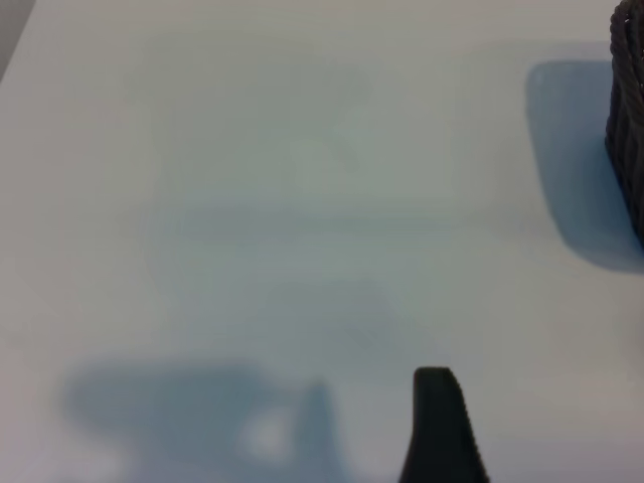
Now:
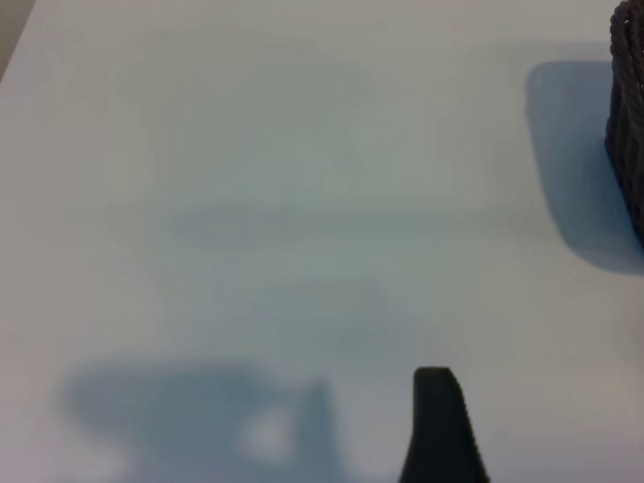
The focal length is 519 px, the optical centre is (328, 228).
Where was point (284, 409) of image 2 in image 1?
[283, 410]
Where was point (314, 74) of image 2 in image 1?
[313, 75]
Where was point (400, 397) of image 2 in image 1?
[400, 398]
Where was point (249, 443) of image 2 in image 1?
[247, 444]
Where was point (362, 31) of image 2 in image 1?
[361, 31]
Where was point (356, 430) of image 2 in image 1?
[356, 431]
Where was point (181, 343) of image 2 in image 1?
[180, 344]
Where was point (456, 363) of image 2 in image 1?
[455, 363]
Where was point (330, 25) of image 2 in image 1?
[329, 26]
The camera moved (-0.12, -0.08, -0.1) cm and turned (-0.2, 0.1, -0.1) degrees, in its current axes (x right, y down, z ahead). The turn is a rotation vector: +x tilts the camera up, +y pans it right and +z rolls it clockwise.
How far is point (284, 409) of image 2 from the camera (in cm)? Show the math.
Same point in image 1: (283, 410)
Lens distortion: small
With the camera's turn undone = (283, 410) rotated by (0.2, -0.1, 0.1) degrees = (282, 408)
Parallax in x = 282 - 284 = -2 px, too small to triangulate
Depth: about 25.7 cm
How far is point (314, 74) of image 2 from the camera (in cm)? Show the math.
Same point in image 1: (313, 75)
Lens distortion: small
With the camera's turn undone = (313, 75) rotated by (0.2, -0.1, 0.1) degrees = (312, 73)
Parallax in x = 312 - 314 = -2 px, too small to triangulate
Depth: about 38.1 cm
